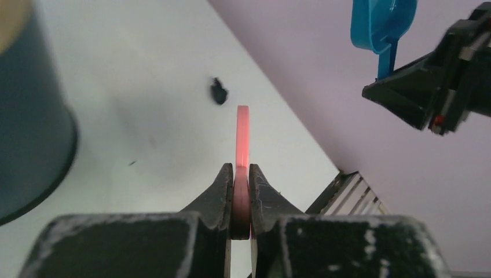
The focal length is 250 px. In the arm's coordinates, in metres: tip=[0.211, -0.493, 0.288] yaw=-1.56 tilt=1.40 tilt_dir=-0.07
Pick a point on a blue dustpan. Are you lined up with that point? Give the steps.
Blue dustpan: at (383, 17)
Going straight down, the gripper lands at: (161, 232)
Error right in the image ~ 0.149 m
Error up in the image ~ 0.192 m
Image right, in the arm's axes = (cos(yaw), sin(yaw)) = (cos(-1.56), sin(-1.56)) = (0.011, -1.000)
Image up, in the arm's axes = (-sin(yaw), cos(yaw)) = (1.000, 0.011)
Move = error right * image right + error up * image up = 0.149 * (0.011, -1.000) + 0.192 * (1.000, 0.011) = (0.194, -0.147) m
Goal = tip + move = (0.211, -0.493) + (0.194, -0.147) = (0.405, -0.640) m
Distance to move = sqrt(0.194**2 + (-0.147)**2) = 0.243 m
Lined up (within 0.02 m)? 0.243 >= 0.02, so no
